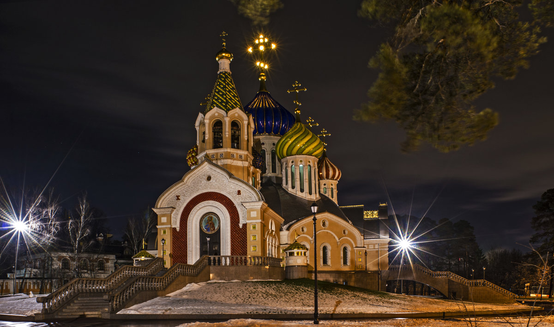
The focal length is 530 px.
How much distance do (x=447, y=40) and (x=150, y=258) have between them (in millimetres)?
25556

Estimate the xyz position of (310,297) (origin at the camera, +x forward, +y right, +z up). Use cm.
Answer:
(2459, 154, -622)

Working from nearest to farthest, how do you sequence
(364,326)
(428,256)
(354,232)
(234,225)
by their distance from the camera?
(364,326) → (234,225) → (354,232) → (428,256)

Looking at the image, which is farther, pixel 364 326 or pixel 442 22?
pixel 364 326

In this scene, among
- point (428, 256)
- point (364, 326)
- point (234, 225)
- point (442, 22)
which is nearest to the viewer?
point (442, 22)

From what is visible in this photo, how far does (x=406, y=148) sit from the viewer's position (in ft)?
37.7

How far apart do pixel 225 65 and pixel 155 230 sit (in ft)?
49.0

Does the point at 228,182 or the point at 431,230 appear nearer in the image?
the point at 228,182

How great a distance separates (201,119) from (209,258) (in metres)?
11.0

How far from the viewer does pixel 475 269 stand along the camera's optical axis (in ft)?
225

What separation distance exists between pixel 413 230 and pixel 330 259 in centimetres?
3850

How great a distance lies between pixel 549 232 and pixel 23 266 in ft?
149

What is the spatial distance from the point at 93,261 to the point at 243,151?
2471 centimetres

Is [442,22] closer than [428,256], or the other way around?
[442,22]

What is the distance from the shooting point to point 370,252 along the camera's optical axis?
4316cm

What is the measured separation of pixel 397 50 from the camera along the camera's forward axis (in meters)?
10.6

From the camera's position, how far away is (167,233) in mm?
32062

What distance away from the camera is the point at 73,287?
21.8 m

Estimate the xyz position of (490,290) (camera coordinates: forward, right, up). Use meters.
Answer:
(34.16, 13.85, -8.22)

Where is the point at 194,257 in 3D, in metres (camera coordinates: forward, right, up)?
(31.67, -4.97, -5.62)

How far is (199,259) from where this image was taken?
28.1 m

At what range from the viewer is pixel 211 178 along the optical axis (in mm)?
32312

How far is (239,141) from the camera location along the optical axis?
35125 millimetres
